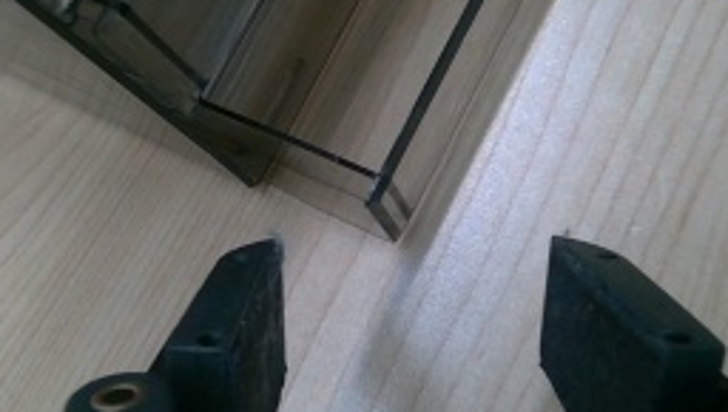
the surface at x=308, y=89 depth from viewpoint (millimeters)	164
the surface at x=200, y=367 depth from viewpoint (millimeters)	70
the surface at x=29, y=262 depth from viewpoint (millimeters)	172
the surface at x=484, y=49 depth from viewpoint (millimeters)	159
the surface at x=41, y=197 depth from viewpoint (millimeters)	177
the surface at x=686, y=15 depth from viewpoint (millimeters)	150
